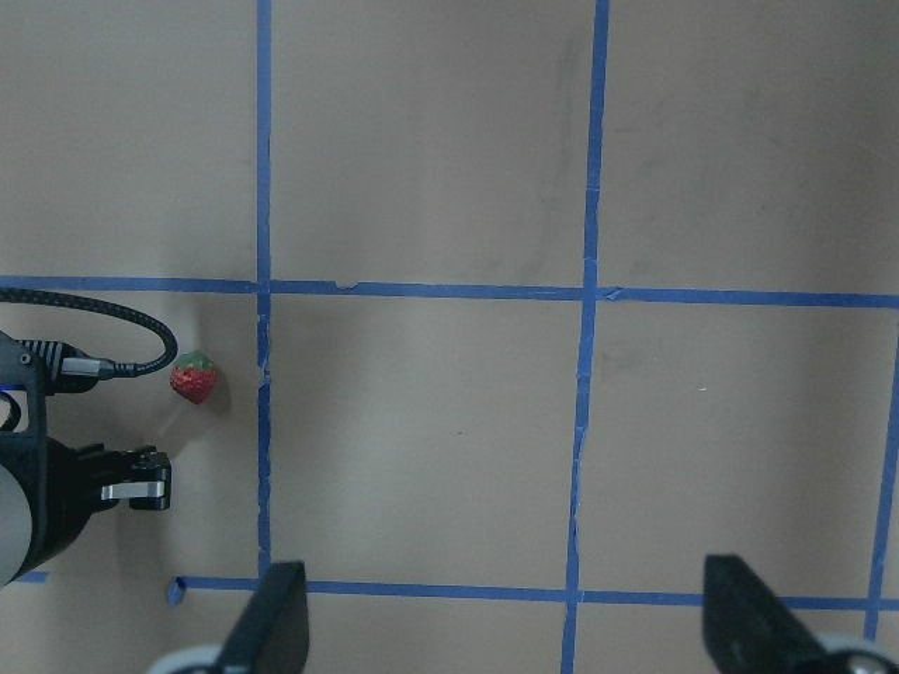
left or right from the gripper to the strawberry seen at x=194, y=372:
Left
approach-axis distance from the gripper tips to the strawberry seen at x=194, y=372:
31 centimetres
